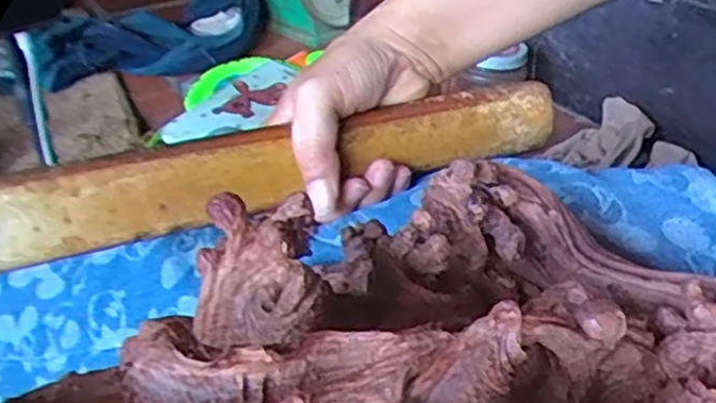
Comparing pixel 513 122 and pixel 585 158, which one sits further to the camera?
pixel 585 158

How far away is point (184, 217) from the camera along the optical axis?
0.35m

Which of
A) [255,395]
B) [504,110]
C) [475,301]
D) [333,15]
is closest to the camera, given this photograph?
[255,395]

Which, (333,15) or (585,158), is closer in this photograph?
(585,158)

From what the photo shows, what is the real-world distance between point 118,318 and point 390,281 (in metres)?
0.24

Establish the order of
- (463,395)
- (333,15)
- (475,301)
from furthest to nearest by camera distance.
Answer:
(333,15) > (475,301) > (463,395)

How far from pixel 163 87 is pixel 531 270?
68.9cm

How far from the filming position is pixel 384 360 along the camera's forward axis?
15.3 centimetres

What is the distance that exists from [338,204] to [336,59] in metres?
0.07

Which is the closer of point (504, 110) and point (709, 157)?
point (504, 110)

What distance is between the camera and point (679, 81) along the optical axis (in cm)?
68.0

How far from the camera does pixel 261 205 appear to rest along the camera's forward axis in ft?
1.18

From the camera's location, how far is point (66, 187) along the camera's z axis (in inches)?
12.70

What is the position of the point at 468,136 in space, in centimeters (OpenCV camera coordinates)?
(6.0, -3.5, 39.8)

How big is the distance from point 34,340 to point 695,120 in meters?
0.57

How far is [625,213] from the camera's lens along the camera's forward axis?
1.072 feet

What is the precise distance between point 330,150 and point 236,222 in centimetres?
16.0

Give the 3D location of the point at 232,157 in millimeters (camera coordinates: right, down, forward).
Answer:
(-59, -20, 348)

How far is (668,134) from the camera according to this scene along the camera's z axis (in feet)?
2.31

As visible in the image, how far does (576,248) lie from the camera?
0.27 m

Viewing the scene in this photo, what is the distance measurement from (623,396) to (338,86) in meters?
0.20

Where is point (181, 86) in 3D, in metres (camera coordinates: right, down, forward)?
(-0.206, -0.134, 0.871)

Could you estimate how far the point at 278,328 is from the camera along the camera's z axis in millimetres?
172
